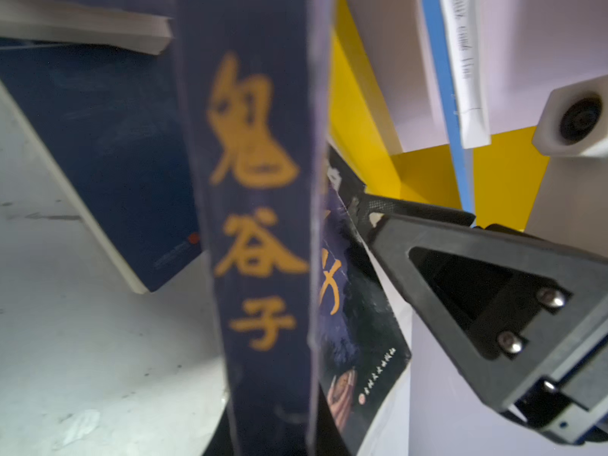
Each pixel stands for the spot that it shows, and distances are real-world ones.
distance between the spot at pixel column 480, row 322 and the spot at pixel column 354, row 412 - 4 inches
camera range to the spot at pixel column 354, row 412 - 6 inches
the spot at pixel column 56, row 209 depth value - 5 inches
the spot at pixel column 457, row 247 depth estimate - 4 inches
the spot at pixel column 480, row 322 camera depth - 5 inches
